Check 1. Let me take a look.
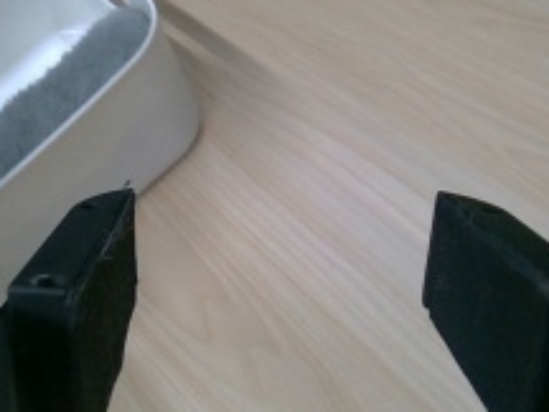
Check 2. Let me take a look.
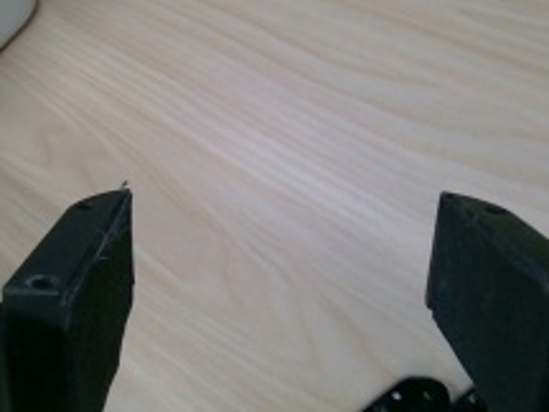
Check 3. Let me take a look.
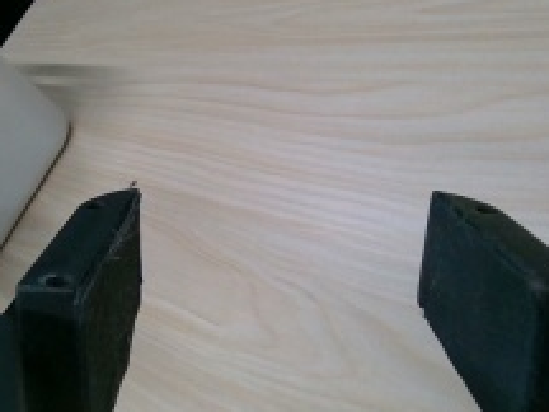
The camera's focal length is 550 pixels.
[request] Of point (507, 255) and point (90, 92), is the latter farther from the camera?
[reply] Yep
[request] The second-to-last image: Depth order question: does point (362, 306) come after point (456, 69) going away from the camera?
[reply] Nope
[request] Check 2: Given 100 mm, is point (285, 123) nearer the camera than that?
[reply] Nope
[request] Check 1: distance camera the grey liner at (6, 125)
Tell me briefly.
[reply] Roughly 297 mm.
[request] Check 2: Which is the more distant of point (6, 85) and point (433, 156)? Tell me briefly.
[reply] Point (6, 85), it's more distant.
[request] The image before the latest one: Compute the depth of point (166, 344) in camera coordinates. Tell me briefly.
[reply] 244 mm or so.
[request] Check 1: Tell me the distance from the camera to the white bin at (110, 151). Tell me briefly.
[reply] That's 286 mm.
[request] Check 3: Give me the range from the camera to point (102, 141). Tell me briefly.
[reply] That's 394 mm.
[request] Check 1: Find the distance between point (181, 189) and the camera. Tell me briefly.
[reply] I'd estimate 338 mm.
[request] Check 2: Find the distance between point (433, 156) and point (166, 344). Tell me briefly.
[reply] Estimated: 147 mm.
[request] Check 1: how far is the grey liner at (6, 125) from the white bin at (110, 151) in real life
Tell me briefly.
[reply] 66 mm
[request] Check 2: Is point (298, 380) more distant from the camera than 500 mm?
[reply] Nope
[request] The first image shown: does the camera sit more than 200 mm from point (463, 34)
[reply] Yep
